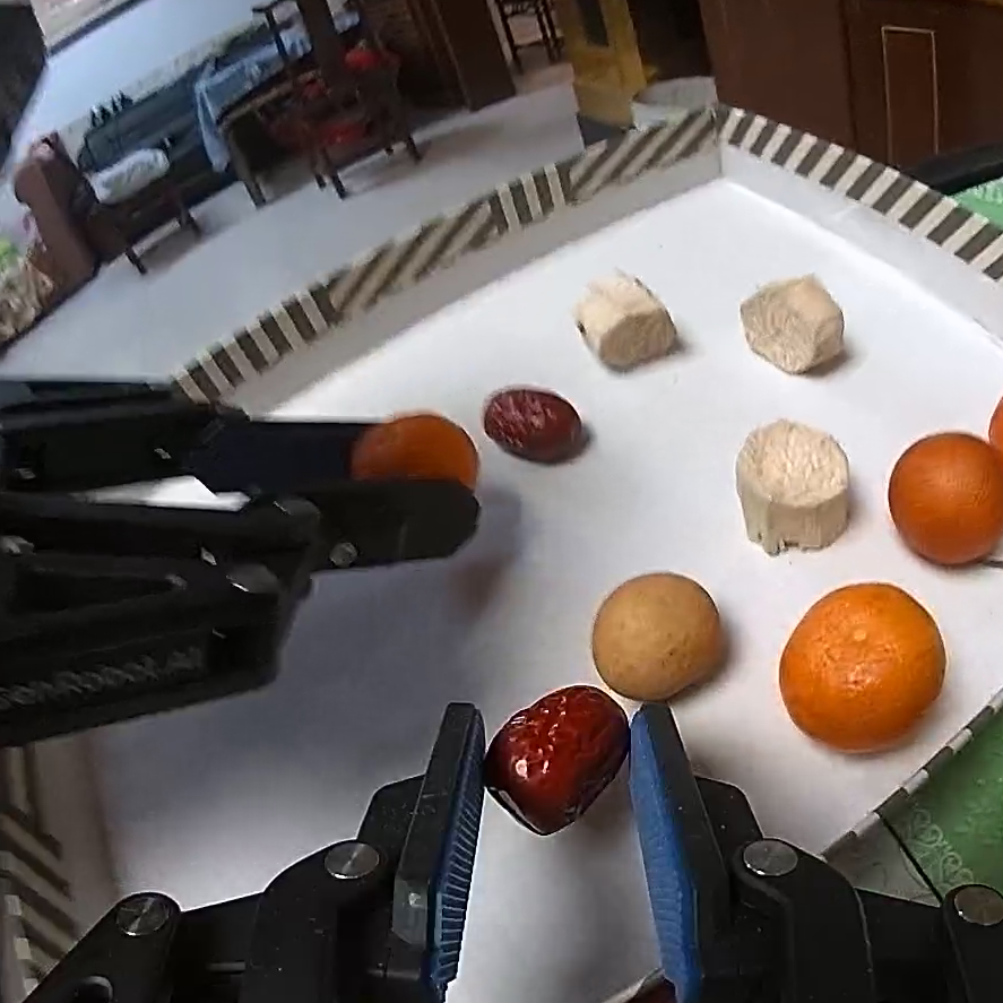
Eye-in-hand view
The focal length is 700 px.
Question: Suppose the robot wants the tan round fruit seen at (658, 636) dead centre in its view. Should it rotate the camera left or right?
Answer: right

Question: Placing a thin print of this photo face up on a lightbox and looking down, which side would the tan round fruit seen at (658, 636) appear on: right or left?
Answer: right

